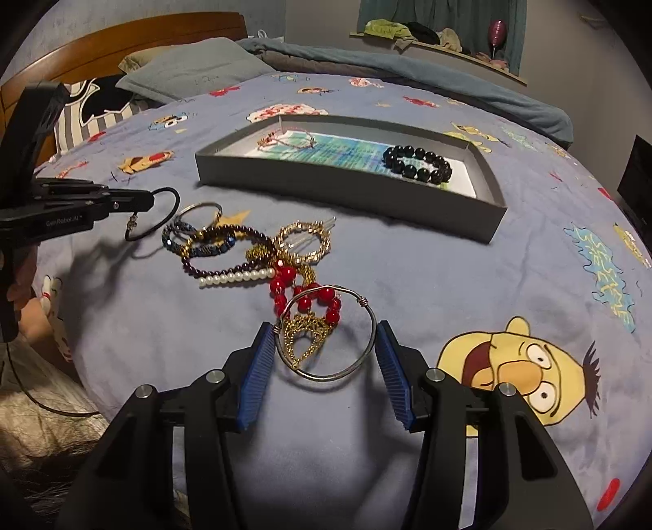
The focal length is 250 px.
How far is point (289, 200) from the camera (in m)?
0.210
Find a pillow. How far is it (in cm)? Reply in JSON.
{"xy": [209, 65], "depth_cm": 70.8}
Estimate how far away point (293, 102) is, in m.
0.505
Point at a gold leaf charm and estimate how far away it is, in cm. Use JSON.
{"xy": [309, 323], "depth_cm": 13.9}
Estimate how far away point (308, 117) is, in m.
0.331
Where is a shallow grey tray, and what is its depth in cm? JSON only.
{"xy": [223, 164], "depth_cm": 21.2}
